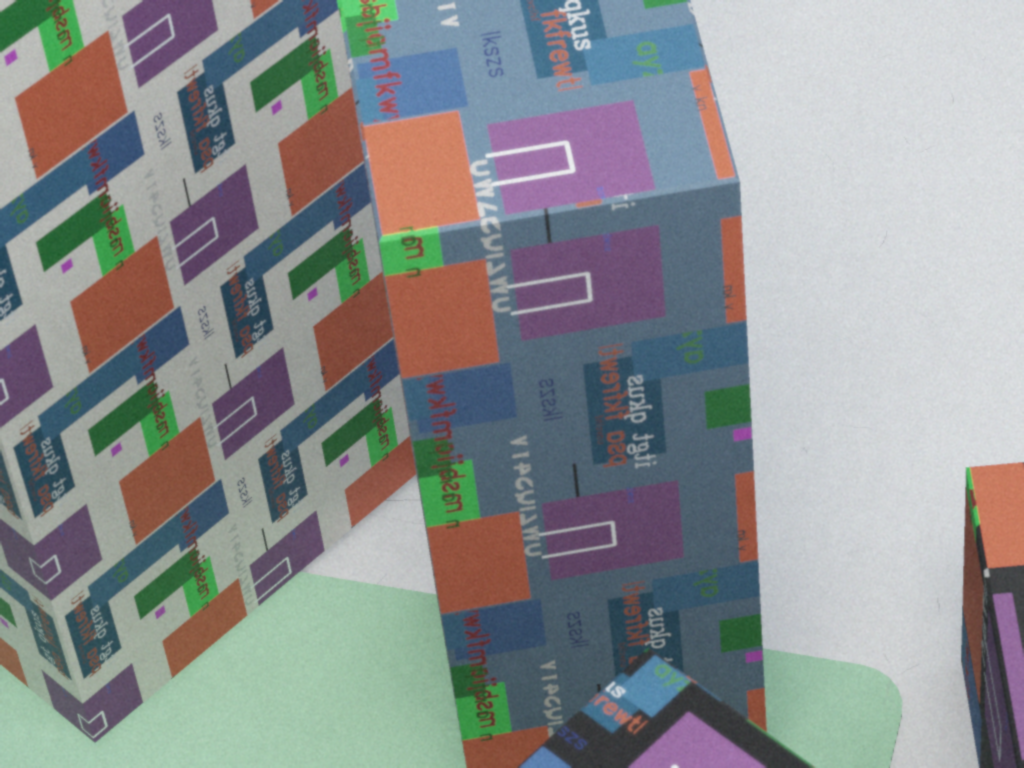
### How far does pixel column 796, row 705 lie from the point of view of this shot in millimeters?
786 millimeters

### Between pixel column 901, row 543 and pixel column 86, row 180, which is at greater depth?
Pixel column 901, row 543

### Depth ordering question: pixel column 226, row 238 in front of pixel column 961, row 147 relative to the camera?
Yes

### Is pixel column 705, row 131 or pixel column 238, row 607 the nearer one?
Pixel column 705, row 131

